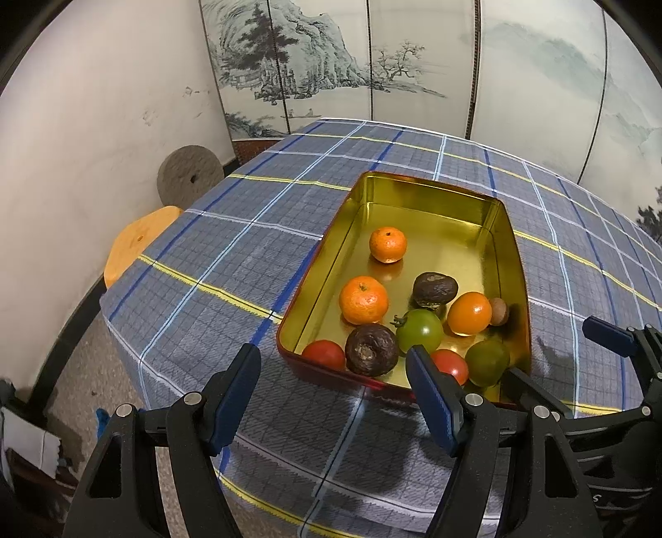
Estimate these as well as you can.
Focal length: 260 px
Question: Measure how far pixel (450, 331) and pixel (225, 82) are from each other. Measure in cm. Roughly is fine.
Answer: They're about 173 centimetres apart.

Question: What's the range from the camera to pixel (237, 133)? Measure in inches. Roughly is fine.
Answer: Around 56 inches.

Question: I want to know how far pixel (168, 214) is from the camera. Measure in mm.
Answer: About 660 millimetres.

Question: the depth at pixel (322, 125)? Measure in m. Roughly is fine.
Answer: Somewhere near 0.57 metres.

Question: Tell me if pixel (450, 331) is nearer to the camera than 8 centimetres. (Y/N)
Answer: N

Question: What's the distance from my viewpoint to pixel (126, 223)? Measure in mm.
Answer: Close to 1076 millimetres.

